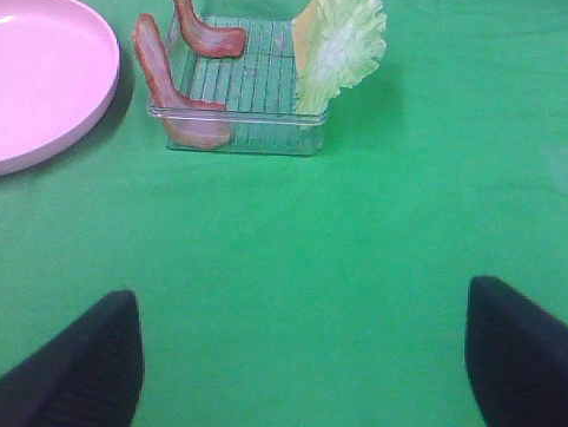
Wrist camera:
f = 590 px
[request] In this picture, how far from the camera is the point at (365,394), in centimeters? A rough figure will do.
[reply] 35 cm
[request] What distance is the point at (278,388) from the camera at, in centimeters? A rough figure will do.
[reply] 35 cm
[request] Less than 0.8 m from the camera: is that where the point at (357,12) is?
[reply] Yes
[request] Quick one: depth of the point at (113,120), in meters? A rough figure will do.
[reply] 0.47 m
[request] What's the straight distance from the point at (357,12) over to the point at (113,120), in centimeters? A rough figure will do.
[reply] 21 cm
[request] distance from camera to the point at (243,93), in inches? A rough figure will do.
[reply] 20 in
